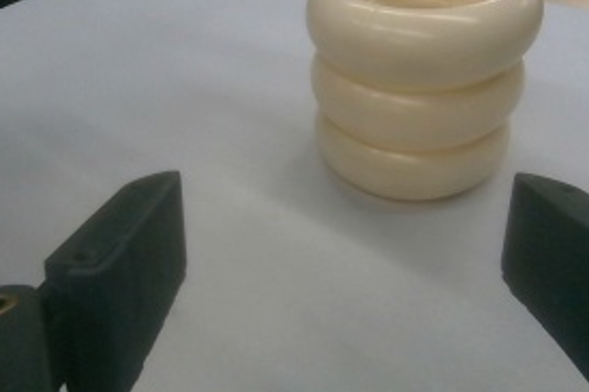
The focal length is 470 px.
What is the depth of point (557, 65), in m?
0.322
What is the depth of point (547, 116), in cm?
28.2
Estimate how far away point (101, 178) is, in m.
0.271
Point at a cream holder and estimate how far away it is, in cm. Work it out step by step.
Location: (397, 129)
Opposite edges: (311, 71), (523, 71)
Size in pixels = 523 - 311 = 212 px
Real size ~ 9.5 cm
Depth = focal length * real size / size in pixels = 470 * 9.5 / 212 = 21.1 cm
